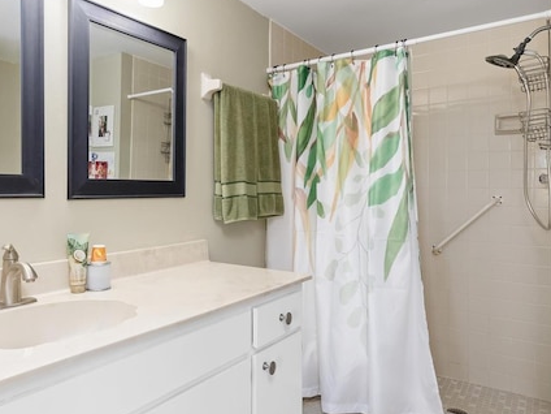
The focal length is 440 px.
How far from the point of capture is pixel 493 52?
9.55 ft

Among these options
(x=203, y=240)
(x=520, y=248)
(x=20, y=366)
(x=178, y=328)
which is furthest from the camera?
(x=520, y=248)

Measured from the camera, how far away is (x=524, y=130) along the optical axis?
2733mm

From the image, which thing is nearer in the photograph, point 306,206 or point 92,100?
point 92,100

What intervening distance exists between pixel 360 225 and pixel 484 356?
4.35 ft

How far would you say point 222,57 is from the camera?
2241mm

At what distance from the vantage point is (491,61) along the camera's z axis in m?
2.32

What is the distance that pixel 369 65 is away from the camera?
2.24 m

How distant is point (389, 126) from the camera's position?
2.18 m

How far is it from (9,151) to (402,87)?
1710mm

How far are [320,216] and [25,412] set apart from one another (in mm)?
1779

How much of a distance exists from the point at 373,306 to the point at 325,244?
388mm

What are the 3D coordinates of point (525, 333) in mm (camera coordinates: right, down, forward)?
(1439, 735, 2814)

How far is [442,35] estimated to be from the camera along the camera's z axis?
2137mm

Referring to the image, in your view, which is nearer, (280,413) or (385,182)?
(280,413)

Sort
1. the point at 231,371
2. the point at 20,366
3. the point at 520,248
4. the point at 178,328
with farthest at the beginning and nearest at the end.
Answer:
the point at 520,248
the point at 231,371
the point at 178,328
the point at 20,366

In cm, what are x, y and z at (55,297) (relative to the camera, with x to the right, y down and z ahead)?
(-71, 29, 136)

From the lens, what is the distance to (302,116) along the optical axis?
2.45 meters

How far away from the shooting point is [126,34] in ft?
5.55

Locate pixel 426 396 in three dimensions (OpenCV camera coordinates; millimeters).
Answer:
(697, 886, 2214)

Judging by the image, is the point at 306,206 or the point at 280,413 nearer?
the point at 280,413

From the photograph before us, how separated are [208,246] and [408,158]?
104 cm

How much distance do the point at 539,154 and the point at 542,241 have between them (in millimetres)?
499
